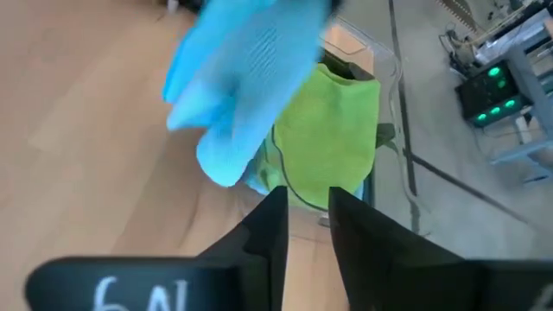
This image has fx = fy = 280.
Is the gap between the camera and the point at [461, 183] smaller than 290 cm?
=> yes
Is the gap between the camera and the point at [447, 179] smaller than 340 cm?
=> yes
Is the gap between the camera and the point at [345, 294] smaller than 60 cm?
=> yes
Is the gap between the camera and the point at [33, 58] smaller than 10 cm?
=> no
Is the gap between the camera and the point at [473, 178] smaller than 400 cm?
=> yes
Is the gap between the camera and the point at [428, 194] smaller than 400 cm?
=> yes
